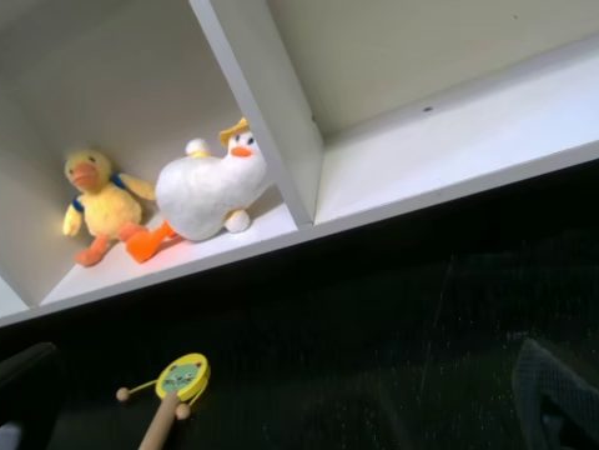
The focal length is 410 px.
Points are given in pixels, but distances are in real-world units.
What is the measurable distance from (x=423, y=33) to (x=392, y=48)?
0.03 meters

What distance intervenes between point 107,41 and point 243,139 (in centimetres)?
21.6

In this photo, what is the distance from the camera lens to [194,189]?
343 millimetres

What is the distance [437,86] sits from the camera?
454 millimetres

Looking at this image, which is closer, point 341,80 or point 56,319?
point 341,80

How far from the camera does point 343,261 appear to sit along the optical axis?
0.41m

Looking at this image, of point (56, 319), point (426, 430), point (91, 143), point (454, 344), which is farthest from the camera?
point (56, 319)

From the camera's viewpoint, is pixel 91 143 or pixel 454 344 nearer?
pixel 454 344

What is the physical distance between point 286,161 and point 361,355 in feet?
0.51

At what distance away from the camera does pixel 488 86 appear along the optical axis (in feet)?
1.36

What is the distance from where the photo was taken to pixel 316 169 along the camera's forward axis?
0.39 m

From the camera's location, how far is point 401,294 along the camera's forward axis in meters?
0.35

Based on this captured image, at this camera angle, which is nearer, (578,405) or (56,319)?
(578,405)

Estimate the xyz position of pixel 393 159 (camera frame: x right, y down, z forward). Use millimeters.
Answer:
(80, -56, 362)

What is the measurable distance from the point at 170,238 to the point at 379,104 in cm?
27.2

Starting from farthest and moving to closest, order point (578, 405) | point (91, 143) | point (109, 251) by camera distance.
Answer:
point (91, 143) > point (109, 251) > point (578, 405)

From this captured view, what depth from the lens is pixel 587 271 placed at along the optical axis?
0.982 ft

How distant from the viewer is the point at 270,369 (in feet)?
1.09

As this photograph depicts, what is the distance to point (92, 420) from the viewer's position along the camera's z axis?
0.36m

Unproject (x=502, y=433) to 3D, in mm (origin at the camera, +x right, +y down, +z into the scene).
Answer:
(110, 113, 232)

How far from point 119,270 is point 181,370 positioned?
0.398 feet

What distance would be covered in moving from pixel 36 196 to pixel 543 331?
1.639 feet

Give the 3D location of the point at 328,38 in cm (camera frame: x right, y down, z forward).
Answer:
(2.9, -19.5, 43.2)
